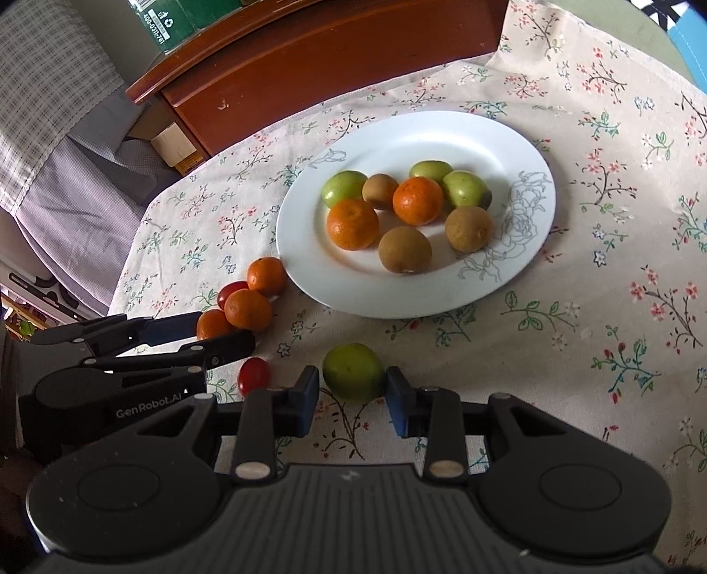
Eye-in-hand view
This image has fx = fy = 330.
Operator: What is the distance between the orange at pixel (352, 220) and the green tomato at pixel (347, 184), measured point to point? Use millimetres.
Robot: approx. 42 mm
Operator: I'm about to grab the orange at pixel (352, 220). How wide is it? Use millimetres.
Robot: approx. 34 mm
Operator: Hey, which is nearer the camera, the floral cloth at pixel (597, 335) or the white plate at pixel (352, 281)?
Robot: the floral cloth
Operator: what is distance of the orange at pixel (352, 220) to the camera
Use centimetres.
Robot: approx. 19.9 cm
